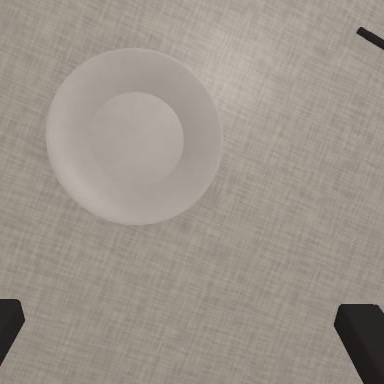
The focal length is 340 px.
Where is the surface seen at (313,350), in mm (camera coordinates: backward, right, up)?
(-339, 121, -158)

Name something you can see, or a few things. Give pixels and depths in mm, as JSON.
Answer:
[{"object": "plate", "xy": [134, 136], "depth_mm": 291}]

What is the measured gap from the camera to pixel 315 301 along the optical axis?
1.107ft

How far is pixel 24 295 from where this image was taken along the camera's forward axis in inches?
11.16

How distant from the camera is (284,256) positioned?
329 millimetres

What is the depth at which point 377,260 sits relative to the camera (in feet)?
1.144

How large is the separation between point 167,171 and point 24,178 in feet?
0.399

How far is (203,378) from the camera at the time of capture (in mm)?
318

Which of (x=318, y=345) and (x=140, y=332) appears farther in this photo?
(x=318, y=345)

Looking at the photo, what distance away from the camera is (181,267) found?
30.9cm

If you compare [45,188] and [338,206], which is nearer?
[45,188]

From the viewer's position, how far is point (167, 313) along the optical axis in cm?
30.9

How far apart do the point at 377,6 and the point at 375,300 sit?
294 mm

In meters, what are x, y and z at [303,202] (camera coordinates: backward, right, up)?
(-0.330, 0.108, -0.010)

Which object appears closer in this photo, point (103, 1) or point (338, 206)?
point (103, 1)

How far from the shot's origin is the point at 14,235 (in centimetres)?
28.0

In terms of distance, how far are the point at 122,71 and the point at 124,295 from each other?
195mm

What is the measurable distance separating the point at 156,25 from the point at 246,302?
0.878ft
